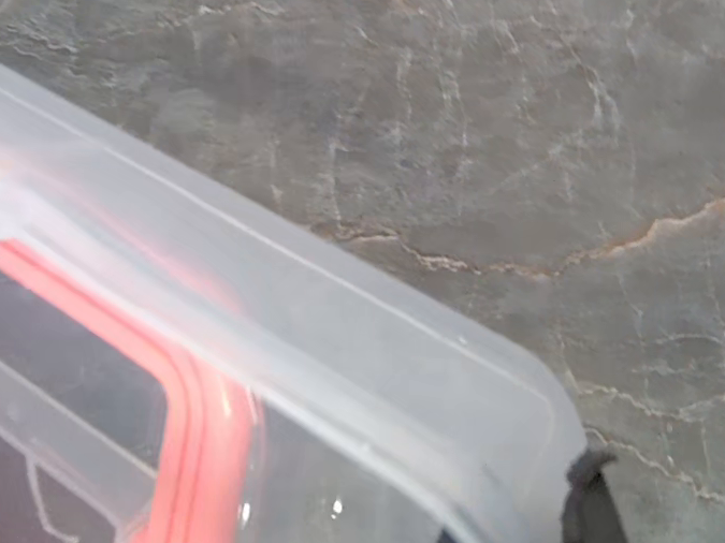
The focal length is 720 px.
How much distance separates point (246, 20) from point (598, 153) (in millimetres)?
135

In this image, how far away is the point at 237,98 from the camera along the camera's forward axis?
10.09 inches

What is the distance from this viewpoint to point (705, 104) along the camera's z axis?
0.663 ft

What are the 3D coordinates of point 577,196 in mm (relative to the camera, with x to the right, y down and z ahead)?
(65, -21, 210)

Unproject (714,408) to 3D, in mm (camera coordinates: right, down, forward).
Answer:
(94, 34, 188)

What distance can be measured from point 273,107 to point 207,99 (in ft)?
0.081

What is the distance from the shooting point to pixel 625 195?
20.5cm

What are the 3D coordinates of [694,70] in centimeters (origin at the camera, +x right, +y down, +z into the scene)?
(10.3, -5.7, 20.5)

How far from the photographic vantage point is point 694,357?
0.628 feet

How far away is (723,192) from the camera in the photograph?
19.6 centimetres

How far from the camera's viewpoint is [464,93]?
0.229m

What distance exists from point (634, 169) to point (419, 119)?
70mm

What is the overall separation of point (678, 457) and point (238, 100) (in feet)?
0.569

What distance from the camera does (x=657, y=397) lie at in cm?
19.3

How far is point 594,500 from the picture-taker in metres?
0.091

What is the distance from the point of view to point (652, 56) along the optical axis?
0.210 m

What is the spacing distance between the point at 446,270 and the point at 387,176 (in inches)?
1.38
